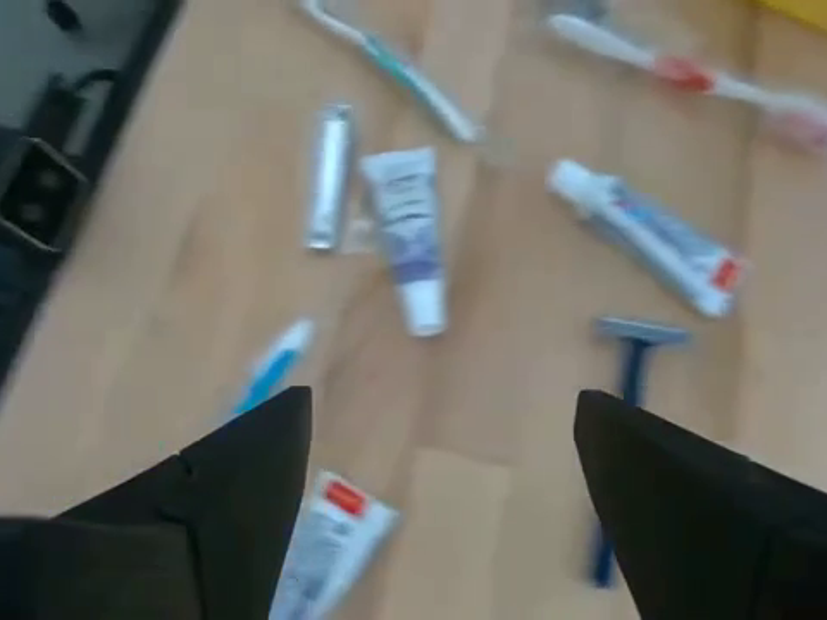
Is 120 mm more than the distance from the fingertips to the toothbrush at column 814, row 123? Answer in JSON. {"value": false}
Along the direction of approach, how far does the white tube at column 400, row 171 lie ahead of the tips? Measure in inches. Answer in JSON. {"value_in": 7.6}
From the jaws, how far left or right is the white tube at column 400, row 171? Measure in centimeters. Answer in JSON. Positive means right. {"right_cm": -1.2}
